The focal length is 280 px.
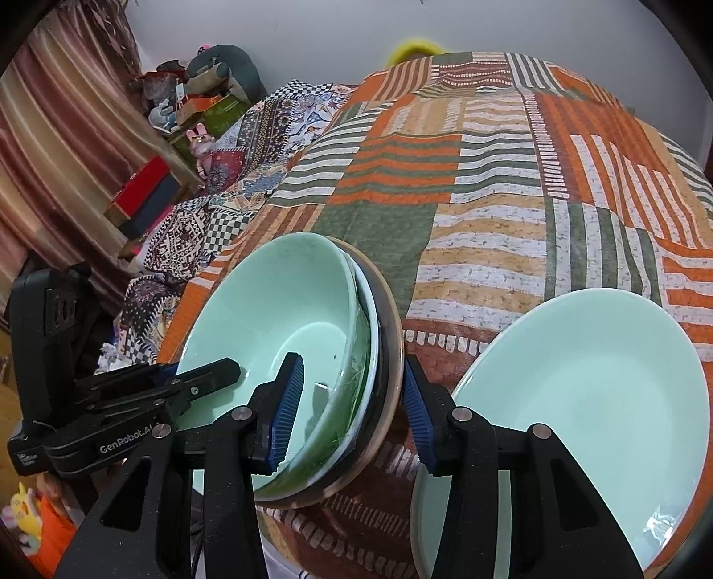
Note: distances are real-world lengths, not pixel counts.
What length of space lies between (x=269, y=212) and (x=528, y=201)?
24.6 cm

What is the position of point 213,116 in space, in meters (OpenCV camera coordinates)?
(-0.706, -0.941, 1.083)

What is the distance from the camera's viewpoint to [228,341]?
175 millimetres

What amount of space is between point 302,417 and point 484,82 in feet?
2.037

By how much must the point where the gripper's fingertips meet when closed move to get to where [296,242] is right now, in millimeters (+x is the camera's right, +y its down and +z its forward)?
(-29, -66, 17)

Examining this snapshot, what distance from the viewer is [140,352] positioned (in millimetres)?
466

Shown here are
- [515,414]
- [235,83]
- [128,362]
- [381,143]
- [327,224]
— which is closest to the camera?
[515,414]

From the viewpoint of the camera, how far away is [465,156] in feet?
0.714

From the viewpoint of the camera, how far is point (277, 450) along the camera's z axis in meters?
0.069

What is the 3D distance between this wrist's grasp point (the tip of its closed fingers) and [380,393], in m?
0.034

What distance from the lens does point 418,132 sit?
0.263m

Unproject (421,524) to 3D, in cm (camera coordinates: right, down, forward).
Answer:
(3.1, 9.5, 8.3)

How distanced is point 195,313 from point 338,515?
25.9 cm

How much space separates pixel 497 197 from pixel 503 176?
2.9cm

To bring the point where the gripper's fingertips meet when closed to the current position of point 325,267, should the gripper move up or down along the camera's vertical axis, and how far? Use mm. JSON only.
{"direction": "up", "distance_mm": 51}

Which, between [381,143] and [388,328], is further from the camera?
[381,143]

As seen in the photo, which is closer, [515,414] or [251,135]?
[515,414]

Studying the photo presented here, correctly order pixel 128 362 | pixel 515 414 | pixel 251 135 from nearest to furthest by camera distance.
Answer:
1. pixel 515 414
2. pixel 128 362
3. pixel 251 135

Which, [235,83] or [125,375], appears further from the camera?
[235,83]

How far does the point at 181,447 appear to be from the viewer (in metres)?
0.062

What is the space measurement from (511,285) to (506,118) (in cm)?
22.1

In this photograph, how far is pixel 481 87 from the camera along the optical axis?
14.30 inches

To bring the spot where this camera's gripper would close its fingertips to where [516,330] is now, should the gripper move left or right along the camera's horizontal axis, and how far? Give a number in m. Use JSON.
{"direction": "right", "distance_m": 0.076}

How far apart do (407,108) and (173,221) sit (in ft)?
2.222

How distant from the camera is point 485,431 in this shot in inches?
2.59

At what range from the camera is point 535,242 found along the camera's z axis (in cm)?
14.0

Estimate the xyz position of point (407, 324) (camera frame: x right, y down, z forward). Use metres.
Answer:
(0.035, 0.017, 0.161)
